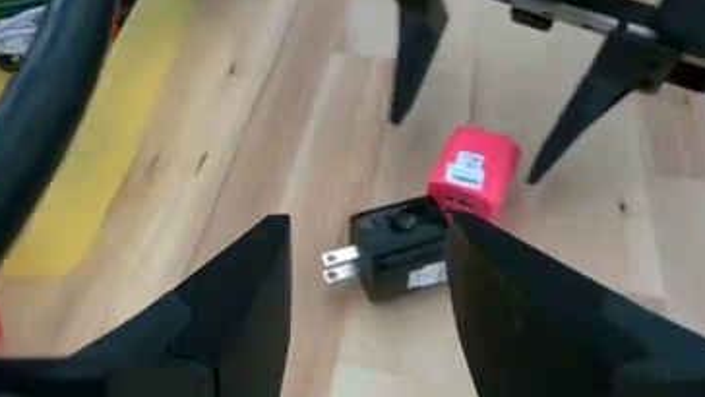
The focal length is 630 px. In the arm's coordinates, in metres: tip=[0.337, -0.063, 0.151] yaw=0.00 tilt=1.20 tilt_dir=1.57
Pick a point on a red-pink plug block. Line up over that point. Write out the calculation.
Red-pink plug block: pixel (475, 169)
Spot straight below the gripper: below the picture
Gap right in the picture: about 0.061 m
Gap up in the picture: about 0.133 m
Picture right, in the arm's axes = (cos(yaw), sin(yaw)) = (cos(0.00), sin(0.00)) = (1.000, 0.000)
Picture up, in the arm's axes = (-sin(yaw), cos(yaw)) = (0.000, 1.000)
Move = gap right * picture right + gap up * picture up = 0.061 * (1.000, 0.000) + 0.133 * (0.000, 1.000) = (0.061, 0.133) m
Target = tip + move = (0.337, -0.063) + (0.061, 0.133) = (0.398, 0.070) m
Length of the move = sqrt(0.061^2 + 0.133^2) = 0.146 m
Lined up before moving (within 0.02 m)? 0.146 >= 0.02, so no
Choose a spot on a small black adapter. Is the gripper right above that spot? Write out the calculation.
Small black adapter: pixel (394, 252)
Spot straight below the gripper: below the picture
Gap right in the picture: about 0.020 m
Gap up in the picture: about 0.091 m
Picture right, in the arm's axes = (cos(yaw), sin(yaw)) = (cos(0.00), sin(0.00)) = (1.000, 0.000)
Picture up, in the arm's axes = (-sin(yaw), cos(yaw)) = (0.000, 1.000)
Move = gap right * picture right + gap up * picture up = 0.020 * (1.000, 0.000) + 0.091 * (0.000, 1.000) = (0.020, 0.091) m
Target = tip + move = (0.337, -0.063) + (0.020, 0.091) = (0.357, 0.028) m
Length of the move = sqrt(0.020^2 + 0.091^2) = 0.093 m
Lined up (within 0.02 m)? 0.093 >= 0.02, so no
